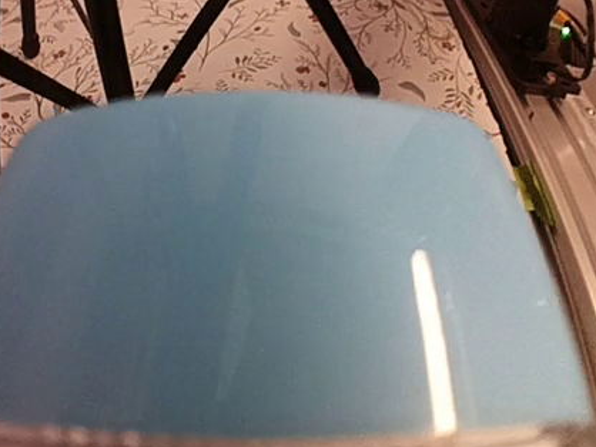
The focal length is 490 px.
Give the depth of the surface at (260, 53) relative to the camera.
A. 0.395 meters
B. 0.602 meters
A
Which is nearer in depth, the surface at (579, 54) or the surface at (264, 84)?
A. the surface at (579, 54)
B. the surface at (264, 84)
B
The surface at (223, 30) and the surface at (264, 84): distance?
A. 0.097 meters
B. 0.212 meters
A
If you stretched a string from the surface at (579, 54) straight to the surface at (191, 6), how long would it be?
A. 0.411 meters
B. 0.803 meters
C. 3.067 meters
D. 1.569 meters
A
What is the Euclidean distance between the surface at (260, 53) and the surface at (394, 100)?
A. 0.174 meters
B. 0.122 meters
B
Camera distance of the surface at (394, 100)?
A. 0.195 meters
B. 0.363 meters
B
